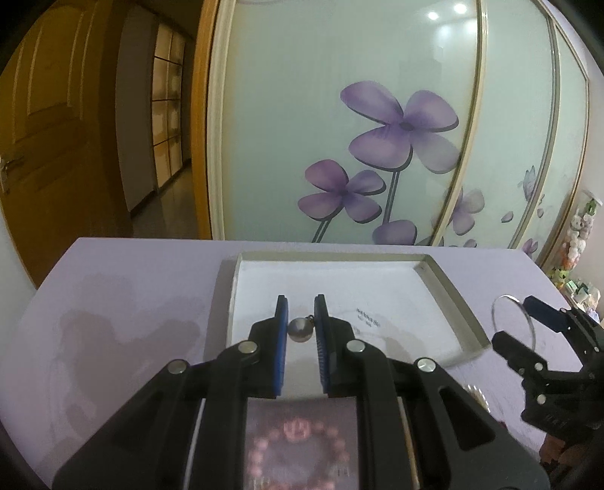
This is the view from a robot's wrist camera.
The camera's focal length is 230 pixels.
### What depth would a depth sensor at the camera report for the white-lined grey tray at (x=445, y=293)? A rough figure will do.
29 cm

### Tell me if the point at (x=320, y=249) is beyond 30 cm from the camera. Reply YES or NO.
YES

### Is the point at (x=171, y=72) in front of the small silver ball pendant at (x=300, y=330), as seen from the camera? Reply YES or NO.
NO

